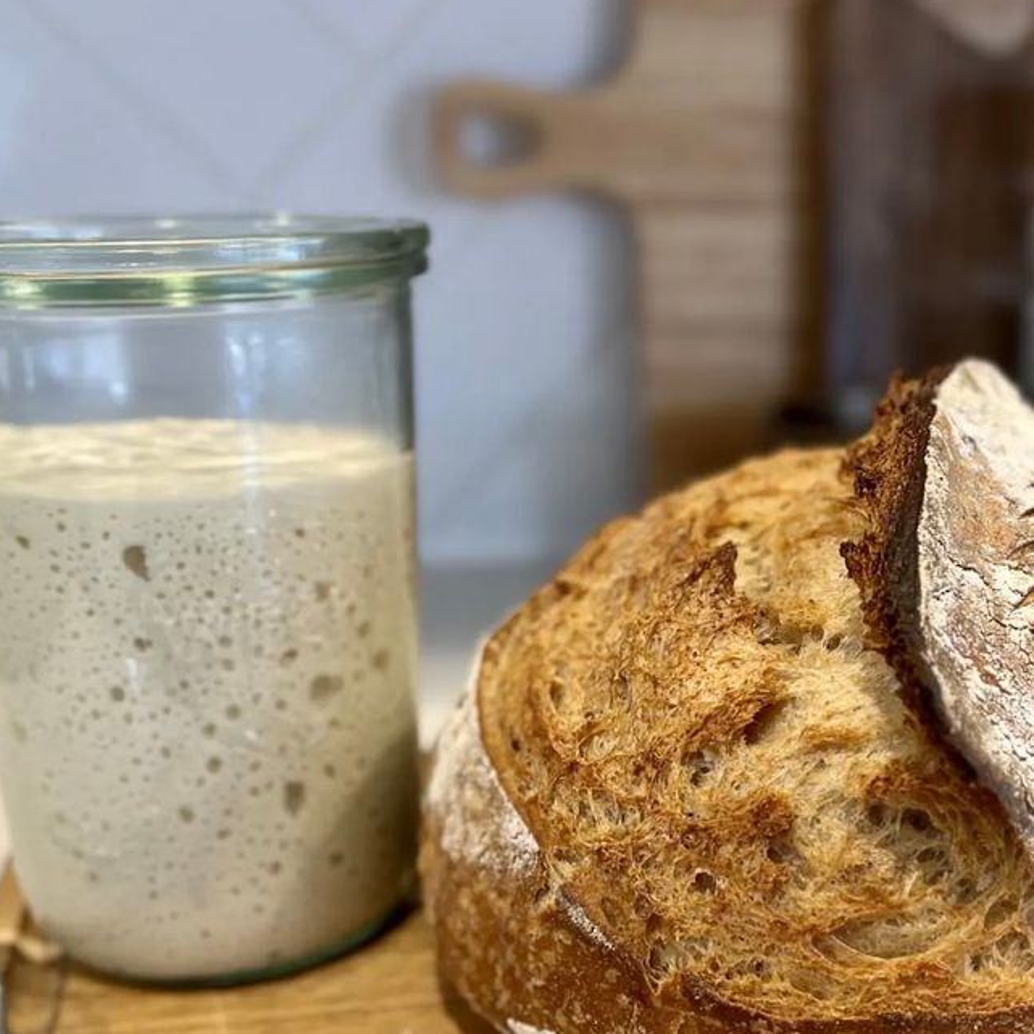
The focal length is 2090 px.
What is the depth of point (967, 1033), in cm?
34.2
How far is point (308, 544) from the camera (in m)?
0.41
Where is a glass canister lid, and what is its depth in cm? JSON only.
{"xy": [139, 258], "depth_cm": 38.4}
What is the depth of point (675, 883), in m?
0.36
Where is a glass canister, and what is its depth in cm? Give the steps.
Location: (178, 565)
Endpoints: (120, 221), (247, 976)
Apparent size = √((247 - 120)² + (976 - 221)²) = 766 px
True size ≈ 15.0 cm
Depth = focal length · true size / apparent size = 2090 · 15.0 / 766 = 40.9 cm
